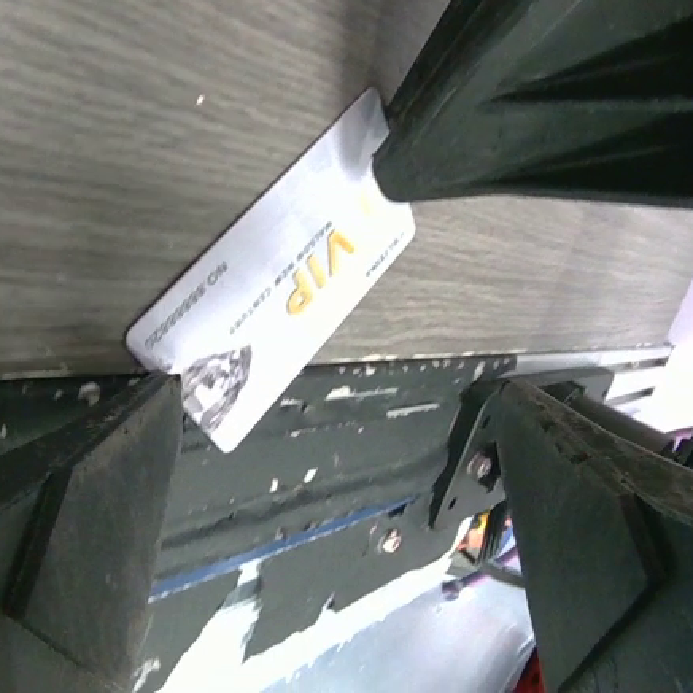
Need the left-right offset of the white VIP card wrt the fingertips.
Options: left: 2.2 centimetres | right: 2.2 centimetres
left: 2.2 centimetres
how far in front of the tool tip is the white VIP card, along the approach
2.4 centimetres
